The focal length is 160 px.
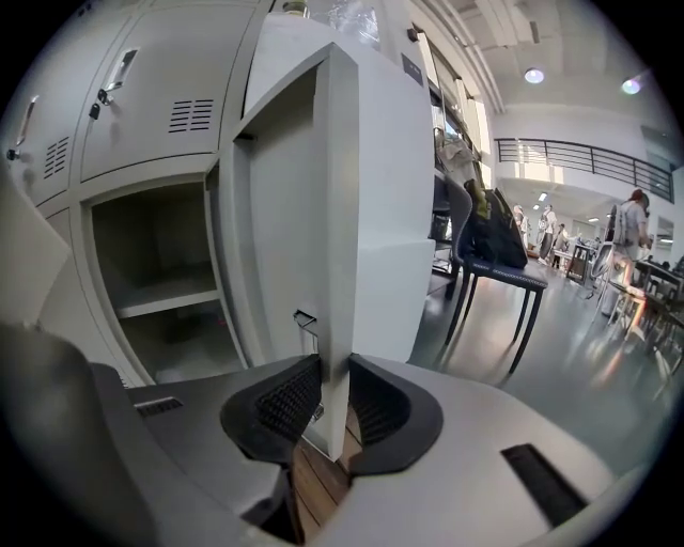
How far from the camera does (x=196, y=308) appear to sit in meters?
0.54

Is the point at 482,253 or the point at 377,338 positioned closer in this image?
the point at 377,338

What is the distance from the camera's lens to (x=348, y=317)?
9.6cm

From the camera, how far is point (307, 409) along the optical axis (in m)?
0.08

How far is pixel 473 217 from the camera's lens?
1.805 feet

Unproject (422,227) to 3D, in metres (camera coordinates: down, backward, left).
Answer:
(-0.138, -0.440, -0.240)

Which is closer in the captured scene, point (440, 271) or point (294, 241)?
point (294, 241)

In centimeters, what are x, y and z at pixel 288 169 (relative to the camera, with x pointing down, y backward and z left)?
(-7.6, -10.3, 3.9)

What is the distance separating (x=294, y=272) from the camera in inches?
4.64

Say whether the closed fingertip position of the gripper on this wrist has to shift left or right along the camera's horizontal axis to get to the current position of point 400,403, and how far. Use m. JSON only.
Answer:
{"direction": "right", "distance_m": 0.032}

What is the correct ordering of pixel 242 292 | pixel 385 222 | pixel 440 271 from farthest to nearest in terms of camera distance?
1. pixel 440 271
2. pixel 385 222
3. pixel 242 292

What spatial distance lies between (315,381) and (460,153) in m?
2.04

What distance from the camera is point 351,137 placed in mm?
71

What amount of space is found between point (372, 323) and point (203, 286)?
40.9 centimetres

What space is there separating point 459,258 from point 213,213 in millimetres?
793

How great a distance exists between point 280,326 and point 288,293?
0.04 m

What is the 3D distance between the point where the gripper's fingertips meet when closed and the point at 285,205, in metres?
0.11

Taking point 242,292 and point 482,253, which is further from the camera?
point 482,253

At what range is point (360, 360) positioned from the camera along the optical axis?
3.74 inches

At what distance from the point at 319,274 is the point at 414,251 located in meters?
0.39

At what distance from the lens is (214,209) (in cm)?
19.3

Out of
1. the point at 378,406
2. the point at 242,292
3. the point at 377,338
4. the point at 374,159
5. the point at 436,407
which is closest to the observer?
the point at 436,407

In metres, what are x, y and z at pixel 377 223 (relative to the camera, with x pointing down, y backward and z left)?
(-0.106, -0.330, -0.077)

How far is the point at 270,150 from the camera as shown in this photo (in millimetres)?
108

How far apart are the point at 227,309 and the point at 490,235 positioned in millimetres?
891

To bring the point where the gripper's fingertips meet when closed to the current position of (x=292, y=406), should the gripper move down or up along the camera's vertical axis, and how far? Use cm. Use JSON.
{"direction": "down", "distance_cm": 1.9}

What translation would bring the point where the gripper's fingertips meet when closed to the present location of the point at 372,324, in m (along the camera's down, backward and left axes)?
(0.079, -0.299, -0.087)
